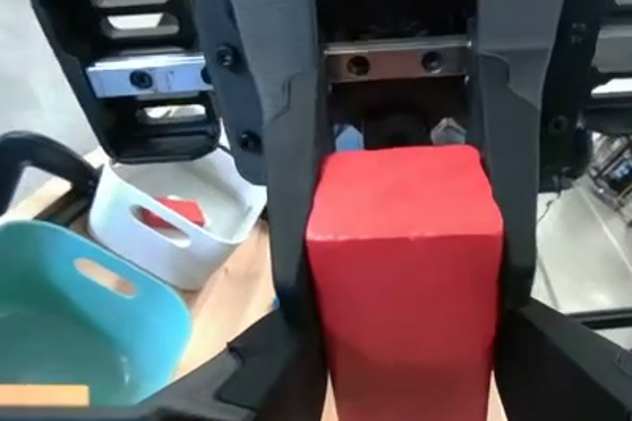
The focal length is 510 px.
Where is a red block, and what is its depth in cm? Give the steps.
Position in the image: (405, 222)
Endpoints: (319, 308), (496, 304)
Size in the image = sqrt((496 - 319)^2 + (308 - 304)^2) = 177 px
Real size ≈ 3.1 cm
Distance = focal length * real size / size in the image = 510 * 3.1 / 177 = 8.9 cm
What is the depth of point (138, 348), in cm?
39.0
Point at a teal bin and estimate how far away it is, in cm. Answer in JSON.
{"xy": [40, 320], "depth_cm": 38.0}
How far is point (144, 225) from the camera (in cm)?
45.1
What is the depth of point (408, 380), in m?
0.099
